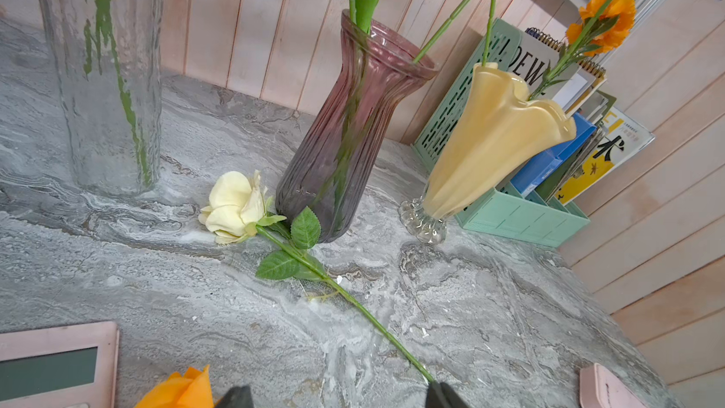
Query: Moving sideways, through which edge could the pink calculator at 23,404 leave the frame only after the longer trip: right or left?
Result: right
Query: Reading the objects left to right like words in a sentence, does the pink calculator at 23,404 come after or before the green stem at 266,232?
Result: before
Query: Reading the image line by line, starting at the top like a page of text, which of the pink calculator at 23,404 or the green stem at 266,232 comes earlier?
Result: the green stem
